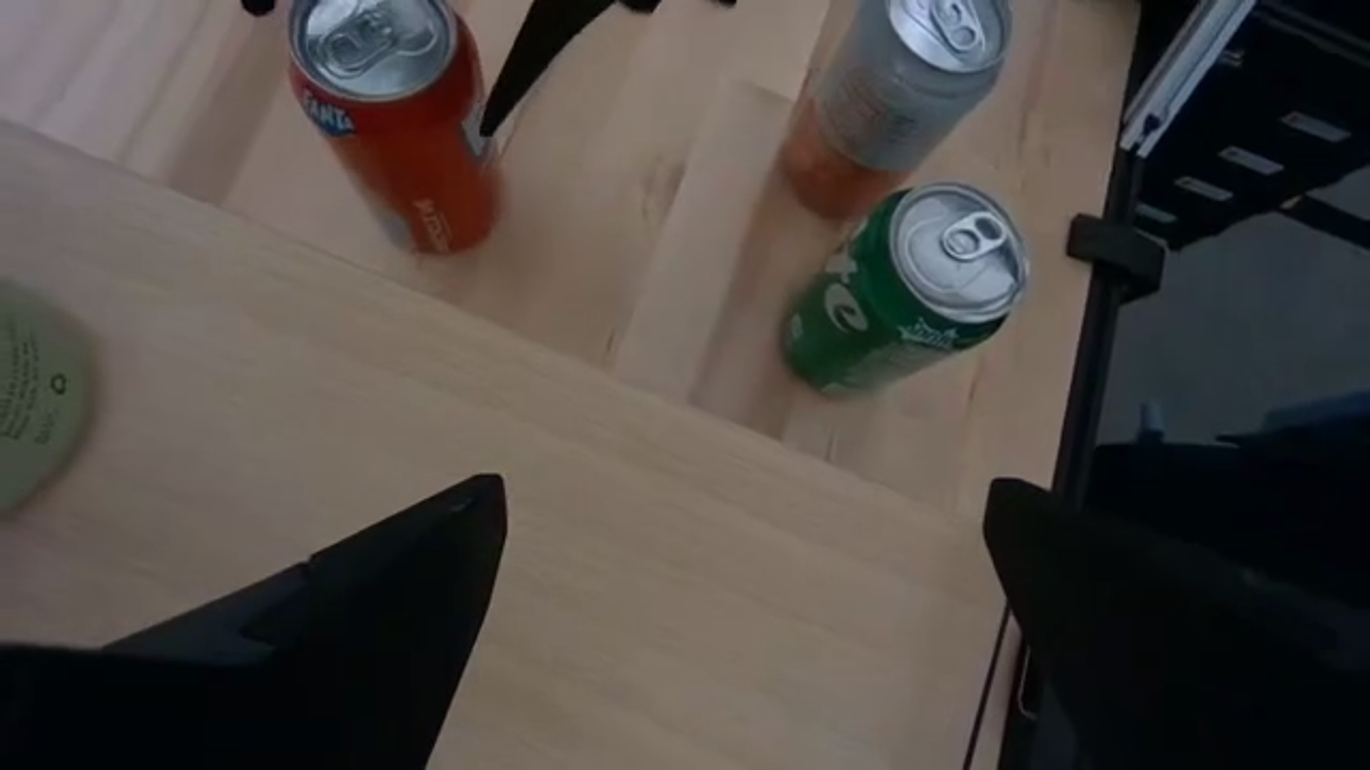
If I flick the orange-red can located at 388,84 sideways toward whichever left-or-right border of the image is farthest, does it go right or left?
right

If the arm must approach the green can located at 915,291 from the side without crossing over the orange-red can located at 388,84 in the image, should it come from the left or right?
right

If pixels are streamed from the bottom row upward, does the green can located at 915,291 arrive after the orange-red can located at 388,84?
no

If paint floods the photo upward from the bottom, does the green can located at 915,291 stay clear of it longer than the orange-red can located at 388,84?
no

